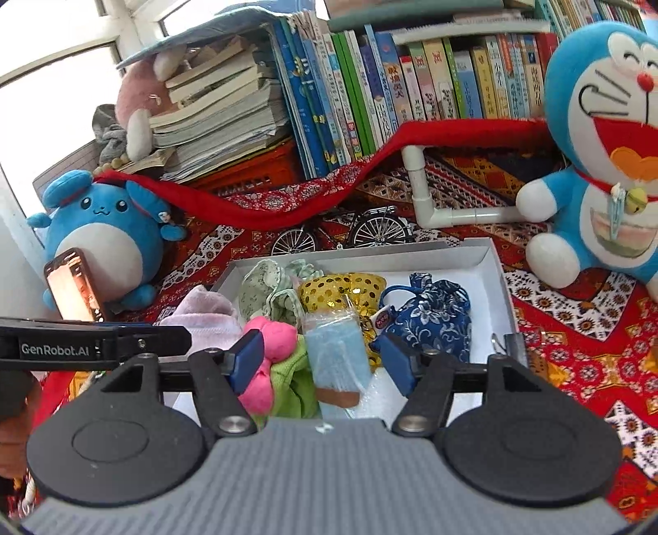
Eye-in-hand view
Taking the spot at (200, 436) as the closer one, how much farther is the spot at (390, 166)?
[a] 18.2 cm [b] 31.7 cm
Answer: [b]
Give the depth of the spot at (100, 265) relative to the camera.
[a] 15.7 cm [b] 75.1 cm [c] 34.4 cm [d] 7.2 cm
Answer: [c]
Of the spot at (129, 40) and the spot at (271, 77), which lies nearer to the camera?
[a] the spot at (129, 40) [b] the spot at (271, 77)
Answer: [b]
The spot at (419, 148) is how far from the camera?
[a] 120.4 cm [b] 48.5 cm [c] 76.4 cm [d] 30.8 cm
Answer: [d]
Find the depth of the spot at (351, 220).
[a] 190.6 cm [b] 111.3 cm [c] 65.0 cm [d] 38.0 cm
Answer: [d]
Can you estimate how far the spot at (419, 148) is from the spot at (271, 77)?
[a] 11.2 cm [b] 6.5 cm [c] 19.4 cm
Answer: [c]
